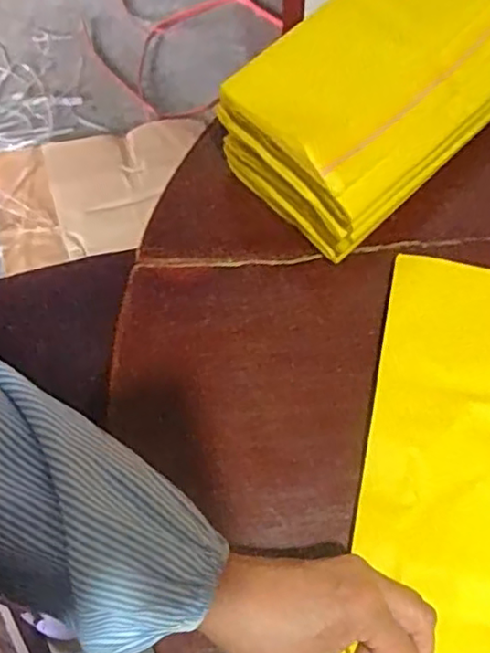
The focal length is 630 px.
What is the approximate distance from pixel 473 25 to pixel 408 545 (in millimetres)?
335

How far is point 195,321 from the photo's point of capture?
452 mm

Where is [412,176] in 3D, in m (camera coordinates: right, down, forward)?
(0.114, -0.095, 0.455)

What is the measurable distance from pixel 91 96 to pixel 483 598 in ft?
3.554

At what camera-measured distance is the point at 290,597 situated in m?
0.305

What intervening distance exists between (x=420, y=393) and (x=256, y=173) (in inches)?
7.37

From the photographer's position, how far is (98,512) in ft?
1.009

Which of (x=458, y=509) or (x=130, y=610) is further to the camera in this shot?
(x=458, y=509)

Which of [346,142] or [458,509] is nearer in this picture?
[458,509]

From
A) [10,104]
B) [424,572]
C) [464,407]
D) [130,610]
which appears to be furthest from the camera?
[10,104]

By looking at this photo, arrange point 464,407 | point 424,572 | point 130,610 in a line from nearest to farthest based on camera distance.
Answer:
point 130,610 < point 424,572 < point 464,407

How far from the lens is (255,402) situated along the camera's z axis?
429 millimetres

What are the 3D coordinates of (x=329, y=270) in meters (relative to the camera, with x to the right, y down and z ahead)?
(0.061, -0.035, 0.467)

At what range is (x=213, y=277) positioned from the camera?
0.469 metres

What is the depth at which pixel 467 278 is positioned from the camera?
0.449m

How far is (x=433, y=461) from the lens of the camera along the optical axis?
1.290ft

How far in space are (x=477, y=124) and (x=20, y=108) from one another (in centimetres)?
92.1

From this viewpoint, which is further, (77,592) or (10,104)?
(10,104)

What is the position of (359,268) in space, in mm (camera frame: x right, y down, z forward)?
(83, -37, 467)

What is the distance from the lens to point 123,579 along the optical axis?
0.976 ft

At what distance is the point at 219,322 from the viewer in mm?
453

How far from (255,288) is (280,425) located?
0.102 meters

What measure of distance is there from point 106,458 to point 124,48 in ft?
3.566
